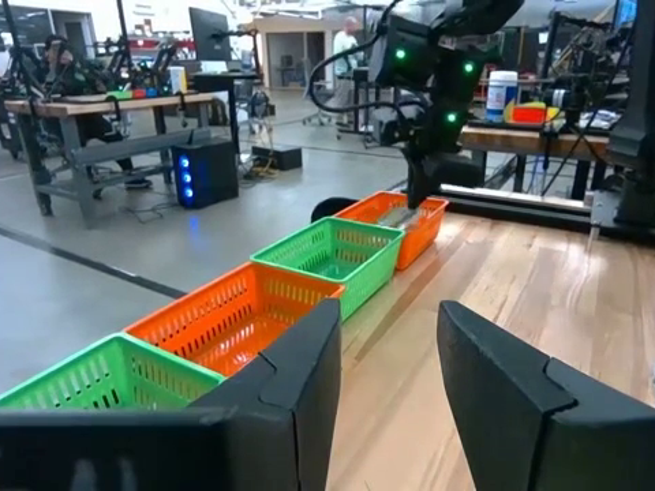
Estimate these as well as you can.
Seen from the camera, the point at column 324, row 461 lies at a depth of 8.3 cm.
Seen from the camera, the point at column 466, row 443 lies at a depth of 8.6 cm.
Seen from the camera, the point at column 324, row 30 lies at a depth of 538.3 cm.
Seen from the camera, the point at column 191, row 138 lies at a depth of 350.6 cm.
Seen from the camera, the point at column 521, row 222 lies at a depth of 69.9 cm.
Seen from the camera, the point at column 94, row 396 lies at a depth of 31.9 cm.
